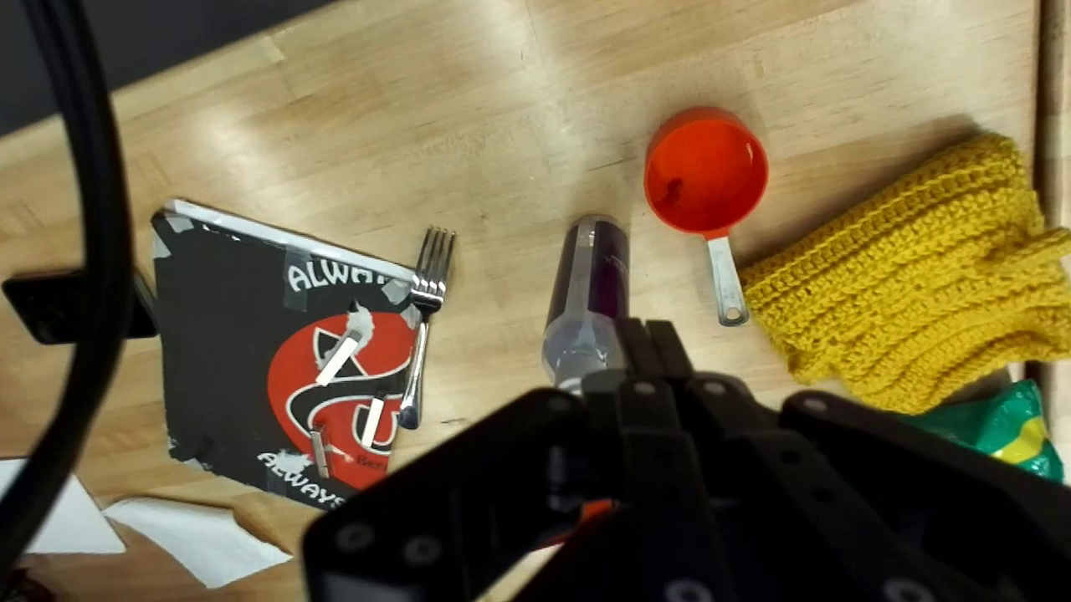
Operator: the black-and-red folder at 226,334 vs the yellow knitted cloth at 919,275, which is further away
Tell me briefly.
Robot: That's the black-and-red folder.
Operator: From this photo, how wide is the black-and-red folder at 226,334? No need to be exact. Tell me briefly.
Robot: roughly 9 in
Operator: Which has the larger depth value, the red measuring cup at 708,172 or the fork at 429,309? Tell me briefly.
Robot: The fork, it's more distant.
